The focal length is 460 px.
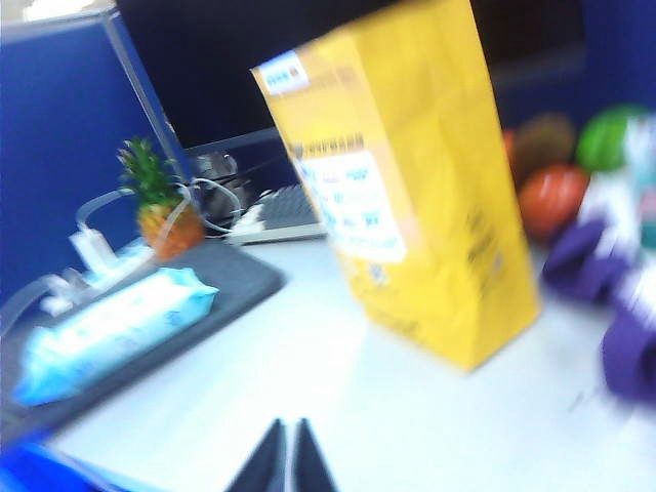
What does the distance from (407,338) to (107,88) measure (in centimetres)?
81.0

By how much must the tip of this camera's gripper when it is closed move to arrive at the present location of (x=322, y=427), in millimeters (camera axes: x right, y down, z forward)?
(-1, 116, 294)

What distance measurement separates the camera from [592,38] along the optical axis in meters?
0.575

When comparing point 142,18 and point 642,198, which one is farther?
point 142,18

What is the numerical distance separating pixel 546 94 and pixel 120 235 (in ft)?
2.590

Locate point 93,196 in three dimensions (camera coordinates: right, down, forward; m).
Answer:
(-0.455, -0.091, 0.889)

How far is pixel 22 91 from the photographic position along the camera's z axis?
2.626 ft

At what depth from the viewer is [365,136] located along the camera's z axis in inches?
12.60

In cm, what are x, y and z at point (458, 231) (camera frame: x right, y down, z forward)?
(9.2, -1.0, 34.5)

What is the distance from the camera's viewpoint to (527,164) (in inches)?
19.99

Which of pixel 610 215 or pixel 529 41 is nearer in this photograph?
pixel 610 215

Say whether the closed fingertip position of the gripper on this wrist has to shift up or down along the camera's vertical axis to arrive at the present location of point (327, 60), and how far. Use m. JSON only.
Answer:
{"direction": "up", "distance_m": 0.157}

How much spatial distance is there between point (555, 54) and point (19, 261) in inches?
33.56

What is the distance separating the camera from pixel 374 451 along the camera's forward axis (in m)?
0.352

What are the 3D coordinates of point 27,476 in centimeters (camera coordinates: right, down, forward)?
(-36.4, 27.5, 55.1)

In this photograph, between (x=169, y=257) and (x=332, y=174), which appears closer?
(x=332, y=174)

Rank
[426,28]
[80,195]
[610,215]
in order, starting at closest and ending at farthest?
[426,28], [610,215], [80,195]

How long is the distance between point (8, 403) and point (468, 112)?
0.582 metres

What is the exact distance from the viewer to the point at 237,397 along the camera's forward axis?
46.4cm

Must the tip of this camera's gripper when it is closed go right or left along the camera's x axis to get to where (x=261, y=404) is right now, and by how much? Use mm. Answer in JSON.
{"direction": "left", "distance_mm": 59}

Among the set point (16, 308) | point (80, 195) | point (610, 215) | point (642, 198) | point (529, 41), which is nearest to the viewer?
point (642, 198)

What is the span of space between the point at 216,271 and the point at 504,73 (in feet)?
1.546

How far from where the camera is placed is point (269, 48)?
2.093 feet

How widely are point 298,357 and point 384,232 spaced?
7.85 inches

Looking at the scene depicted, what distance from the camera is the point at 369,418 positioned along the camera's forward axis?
0.381m

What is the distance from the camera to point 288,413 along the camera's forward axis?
1.373ft

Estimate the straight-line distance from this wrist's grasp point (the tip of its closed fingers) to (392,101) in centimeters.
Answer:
25.1
